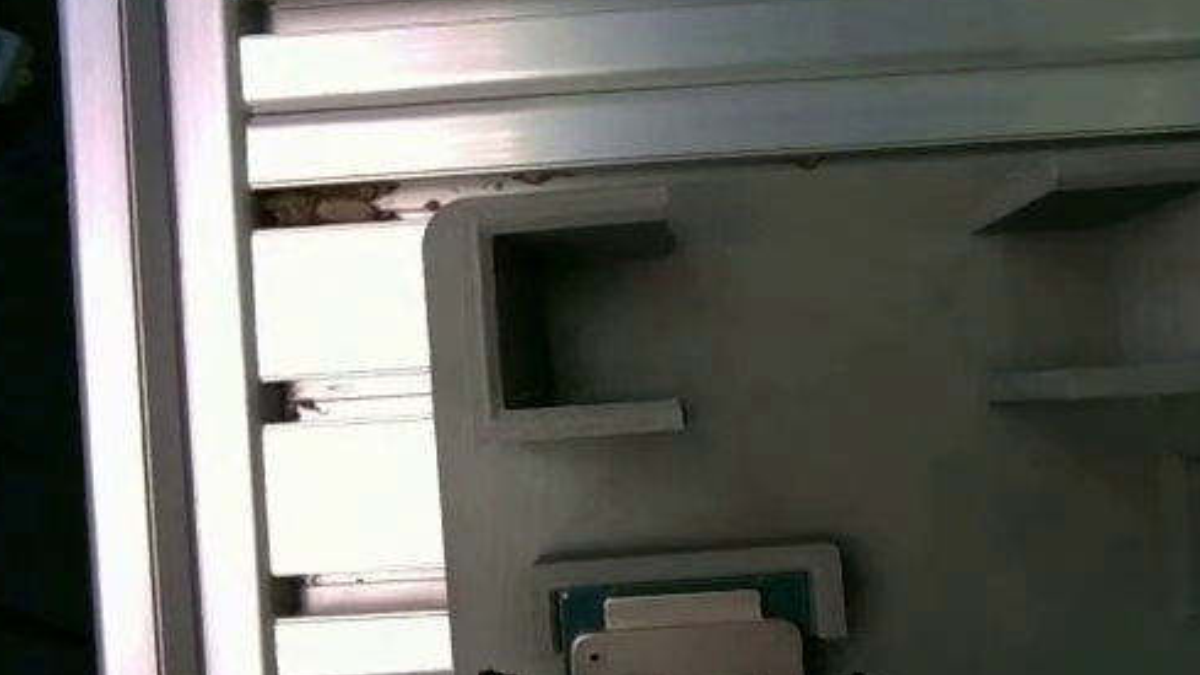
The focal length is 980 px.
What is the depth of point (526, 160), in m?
0.198
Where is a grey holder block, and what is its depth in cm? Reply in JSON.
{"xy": [1132, 251], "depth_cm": 18.1}
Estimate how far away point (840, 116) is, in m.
0.196
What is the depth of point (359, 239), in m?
0.198
